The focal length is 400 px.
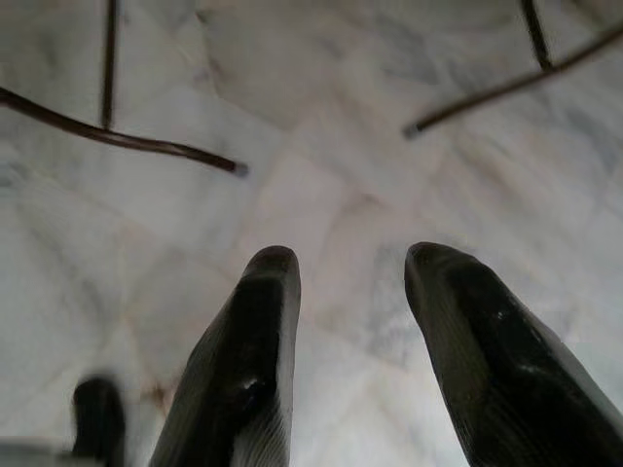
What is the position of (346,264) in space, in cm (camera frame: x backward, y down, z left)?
(-69.7, 5.8, -6.1)

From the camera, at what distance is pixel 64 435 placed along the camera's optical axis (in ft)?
2.044

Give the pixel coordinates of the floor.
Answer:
(321, 185)

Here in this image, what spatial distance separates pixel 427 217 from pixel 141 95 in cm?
63.4

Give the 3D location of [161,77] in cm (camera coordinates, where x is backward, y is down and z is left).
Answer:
(-82.7, -32.7, 31.9)

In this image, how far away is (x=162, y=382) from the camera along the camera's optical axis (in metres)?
0.641

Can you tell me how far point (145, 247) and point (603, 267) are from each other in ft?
2.777

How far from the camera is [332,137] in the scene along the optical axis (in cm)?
79.4

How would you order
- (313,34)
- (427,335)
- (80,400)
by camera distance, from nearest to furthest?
(427,335) → (80,400) → (313,34)

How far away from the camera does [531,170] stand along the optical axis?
0.787 m

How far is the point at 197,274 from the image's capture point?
0.690 meters

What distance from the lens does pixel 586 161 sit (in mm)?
797

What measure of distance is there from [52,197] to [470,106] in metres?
0.817

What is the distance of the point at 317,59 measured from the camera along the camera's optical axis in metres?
0.836

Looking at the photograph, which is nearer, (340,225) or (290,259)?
(290,259)

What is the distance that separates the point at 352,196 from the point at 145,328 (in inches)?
17.12

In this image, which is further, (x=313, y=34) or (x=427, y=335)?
(x=313, y=34)

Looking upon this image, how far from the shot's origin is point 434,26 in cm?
85.5
